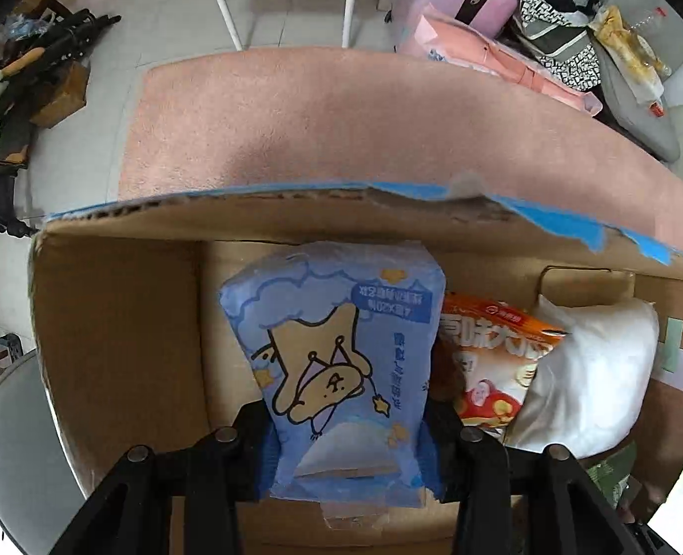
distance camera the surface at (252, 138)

15.2 cm

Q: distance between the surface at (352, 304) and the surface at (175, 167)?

14.1 cm

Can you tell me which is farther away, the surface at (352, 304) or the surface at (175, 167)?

The surface at (175, 167)

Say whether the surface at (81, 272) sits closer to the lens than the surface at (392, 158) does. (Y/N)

Y

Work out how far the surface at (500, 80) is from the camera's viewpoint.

15.0 cm

